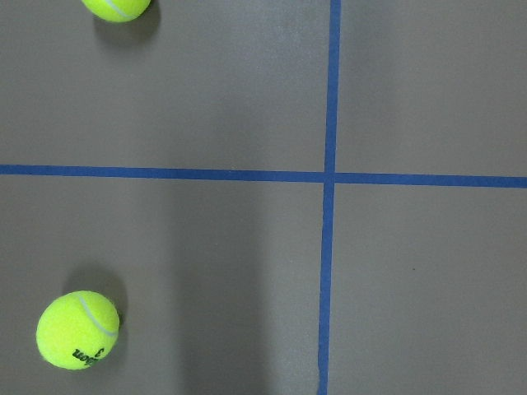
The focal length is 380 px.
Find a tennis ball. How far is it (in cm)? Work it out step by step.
Position in the image: (77, 329)
Edge pixels: (77, 291), (77, 369)
Span in the image = 369 − 291 = 78 px
Actual span ≈ 6.6 cm
Distance = focal length × actual span ÷ span in the image = 380 × 6.6 ÷ 78 = 32.2 cm
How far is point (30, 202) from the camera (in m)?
0.389
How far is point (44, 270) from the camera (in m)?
0.388
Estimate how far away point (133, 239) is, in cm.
38.0
